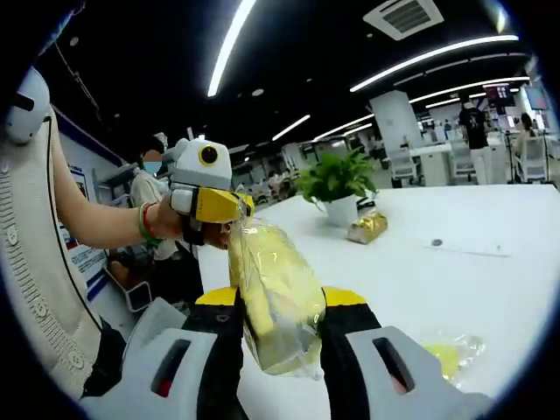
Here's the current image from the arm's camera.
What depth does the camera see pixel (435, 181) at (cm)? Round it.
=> I'd estimate 216 cm.
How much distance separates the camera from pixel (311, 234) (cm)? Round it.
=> The camera is 84 cm from pixel (311, 234).
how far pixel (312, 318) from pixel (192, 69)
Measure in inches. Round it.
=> I'd say 114 in.
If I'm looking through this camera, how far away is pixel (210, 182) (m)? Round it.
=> I'd say 0.22 m.
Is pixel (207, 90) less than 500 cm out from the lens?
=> Yes
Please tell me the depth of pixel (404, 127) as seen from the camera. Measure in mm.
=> 3863 mm, roughly.
